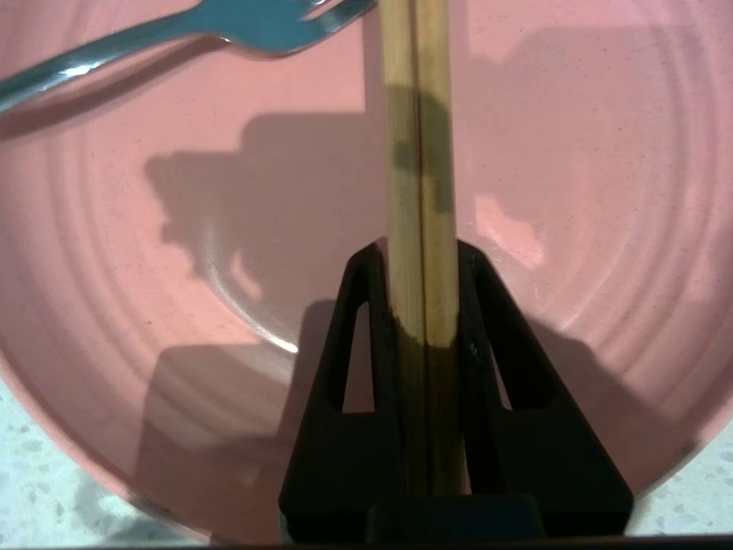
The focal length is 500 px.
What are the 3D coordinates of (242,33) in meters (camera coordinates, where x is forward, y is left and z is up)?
(0.131, 0.033, 0.064)

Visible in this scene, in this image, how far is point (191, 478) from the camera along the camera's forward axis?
0.118 meters

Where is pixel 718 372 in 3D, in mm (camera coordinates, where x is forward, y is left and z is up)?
(112, -83, -23)

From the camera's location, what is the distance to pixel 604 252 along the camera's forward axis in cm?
13.1

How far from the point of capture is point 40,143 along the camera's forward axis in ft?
0.437

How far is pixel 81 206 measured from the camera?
13.4cm

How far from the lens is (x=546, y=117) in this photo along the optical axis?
13.4 centimetres

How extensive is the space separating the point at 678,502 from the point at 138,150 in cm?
17.6

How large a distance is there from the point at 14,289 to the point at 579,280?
0.145 metres

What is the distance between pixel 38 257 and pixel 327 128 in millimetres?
82

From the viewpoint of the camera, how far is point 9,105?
0.124 m

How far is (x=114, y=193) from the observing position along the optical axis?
13.5cm

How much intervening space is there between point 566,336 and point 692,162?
58mm

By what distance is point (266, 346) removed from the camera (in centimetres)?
13.3

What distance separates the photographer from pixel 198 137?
135mm

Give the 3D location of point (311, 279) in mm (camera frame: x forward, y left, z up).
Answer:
(133, 15, -1)

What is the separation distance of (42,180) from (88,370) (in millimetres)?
53
